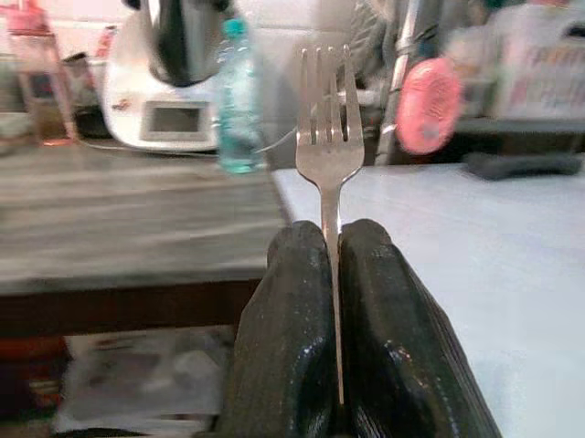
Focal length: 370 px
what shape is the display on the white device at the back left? The display is rectangular.
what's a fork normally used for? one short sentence It's used for picking up and eating food.
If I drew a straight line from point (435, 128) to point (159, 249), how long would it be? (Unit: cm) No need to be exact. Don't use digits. Forty-nine centimetres
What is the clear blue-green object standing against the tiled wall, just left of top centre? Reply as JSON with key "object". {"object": "plastic bottle"}
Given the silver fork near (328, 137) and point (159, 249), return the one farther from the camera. Point (159, 249)
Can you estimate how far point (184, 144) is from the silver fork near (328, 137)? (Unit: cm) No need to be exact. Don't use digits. Fifty-nine centimetres
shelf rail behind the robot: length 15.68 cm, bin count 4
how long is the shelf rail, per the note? 15.68 cm
